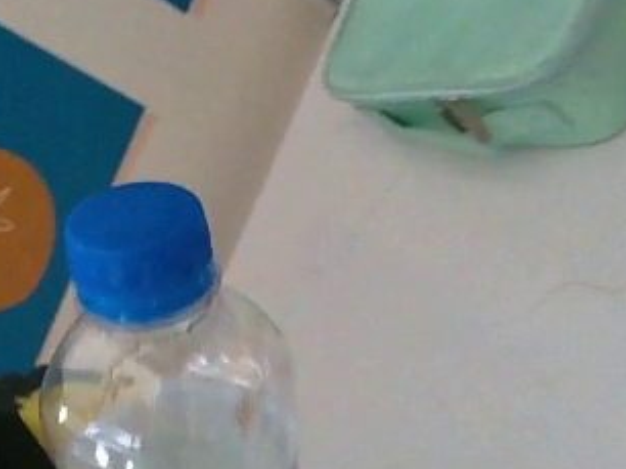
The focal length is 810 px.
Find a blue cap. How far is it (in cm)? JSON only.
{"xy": [140, 252], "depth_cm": 15.6}
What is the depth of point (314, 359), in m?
0.692
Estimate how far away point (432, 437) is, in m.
0.562
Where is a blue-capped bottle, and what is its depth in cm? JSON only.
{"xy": [166, 386], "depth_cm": 17.2}
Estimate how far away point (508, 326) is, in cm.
54.5
